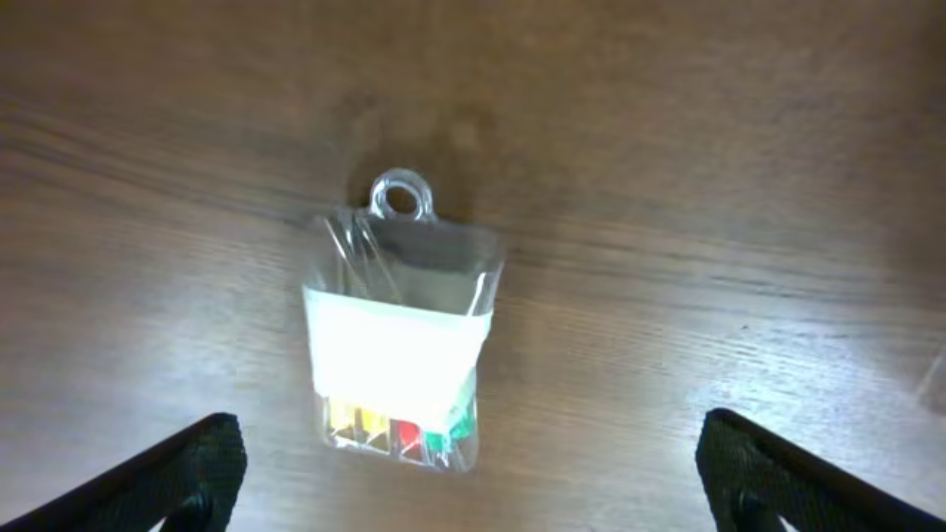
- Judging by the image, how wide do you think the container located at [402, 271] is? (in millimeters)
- 63 millimeters
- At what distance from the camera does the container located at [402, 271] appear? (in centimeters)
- 18.4 centimeters
